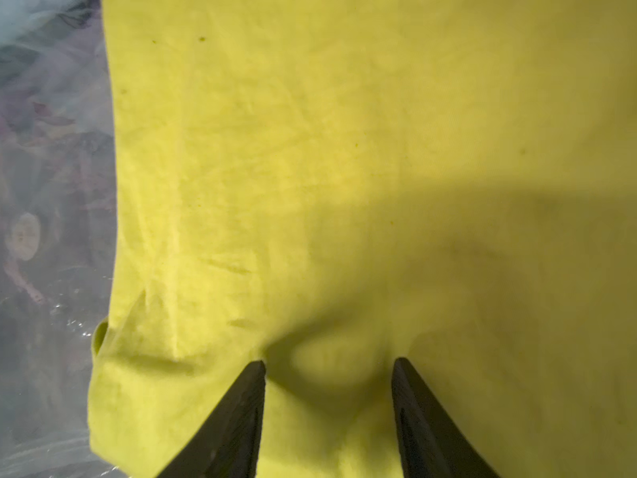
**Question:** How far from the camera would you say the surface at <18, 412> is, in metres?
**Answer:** 0.35 m or so.

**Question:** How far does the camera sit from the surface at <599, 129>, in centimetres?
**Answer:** Roughly 8 cm.

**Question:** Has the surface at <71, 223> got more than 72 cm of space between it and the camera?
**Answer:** No.

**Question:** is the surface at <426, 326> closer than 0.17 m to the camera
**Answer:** Yes.

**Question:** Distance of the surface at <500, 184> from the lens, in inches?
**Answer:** I'd say 4 in.

